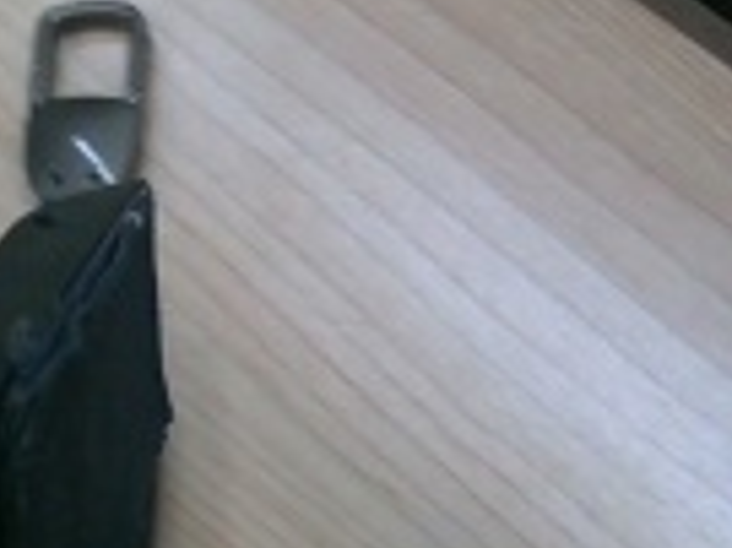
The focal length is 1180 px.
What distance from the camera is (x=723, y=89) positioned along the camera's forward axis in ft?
0.716

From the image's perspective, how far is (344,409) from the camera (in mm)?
204

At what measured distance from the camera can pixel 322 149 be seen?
21.9 cm

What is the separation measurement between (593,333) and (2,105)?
0.119m

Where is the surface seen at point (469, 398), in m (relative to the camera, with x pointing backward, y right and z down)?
(-0.204, 0.018, 0.021)

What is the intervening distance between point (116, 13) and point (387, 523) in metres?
0.109

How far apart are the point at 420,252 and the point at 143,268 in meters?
0.124

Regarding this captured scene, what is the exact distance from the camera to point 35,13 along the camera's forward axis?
9.11 inches

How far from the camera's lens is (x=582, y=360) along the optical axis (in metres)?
0.204

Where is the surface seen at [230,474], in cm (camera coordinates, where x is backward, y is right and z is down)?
(-20.2, -2.3, 3.3)

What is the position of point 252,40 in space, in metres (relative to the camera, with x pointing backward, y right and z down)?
(-0.227, -0.022, -0.045)

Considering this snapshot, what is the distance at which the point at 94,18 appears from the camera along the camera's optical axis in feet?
0.752

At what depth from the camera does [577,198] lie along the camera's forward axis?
8.39 inches

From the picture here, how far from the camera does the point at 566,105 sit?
8.62 inches

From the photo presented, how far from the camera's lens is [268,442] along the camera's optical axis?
20.3cm

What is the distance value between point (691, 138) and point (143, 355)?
0.150 m
